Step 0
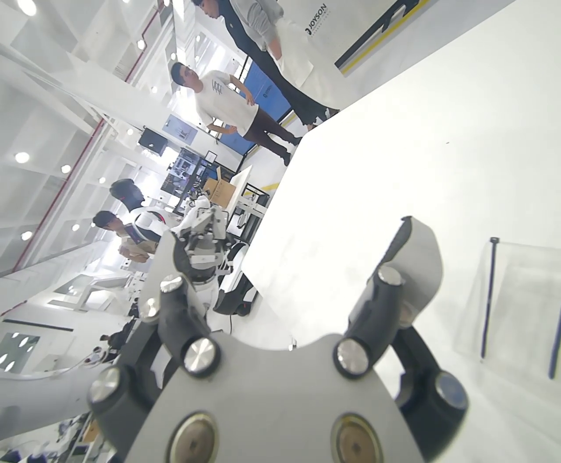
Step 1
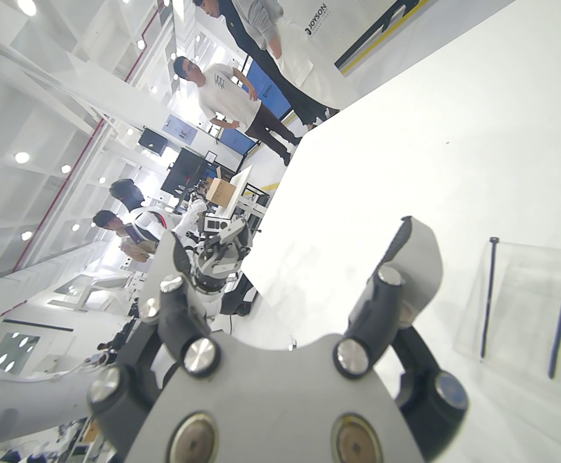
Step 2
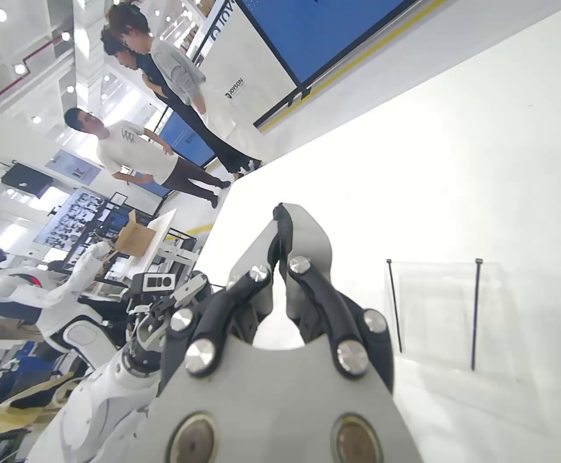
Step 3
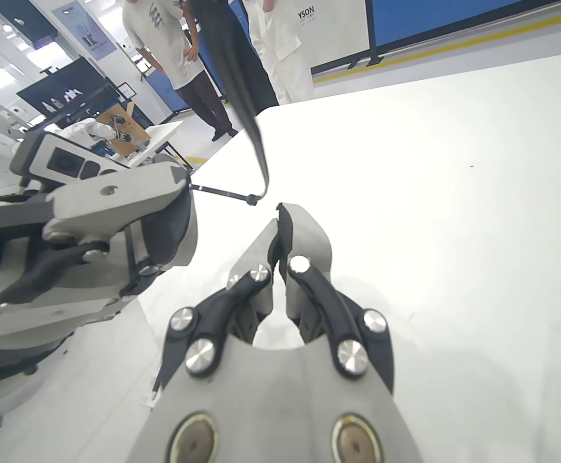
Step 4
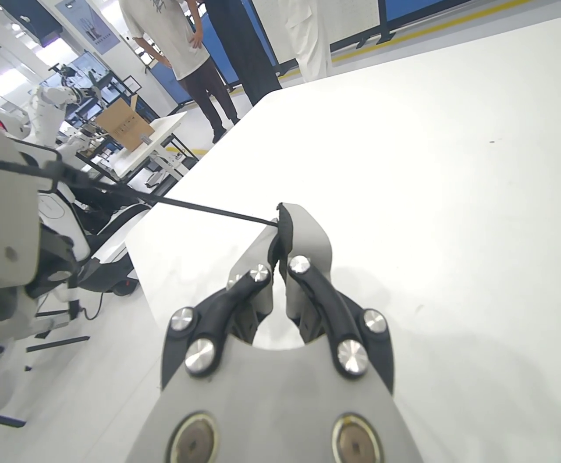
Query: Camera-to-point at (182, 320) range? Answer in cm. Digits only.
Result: 6.8
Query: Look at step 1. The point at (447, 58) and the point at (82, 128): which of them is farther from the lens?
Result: point at (82, 128)
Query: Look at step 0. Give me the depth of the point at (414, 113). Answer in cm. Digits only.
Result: 34.6
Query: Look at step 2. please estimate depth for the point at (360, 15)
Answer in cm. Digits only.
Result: 168.8
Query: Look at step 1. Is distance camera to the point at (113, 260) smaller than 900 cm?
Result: Yes.
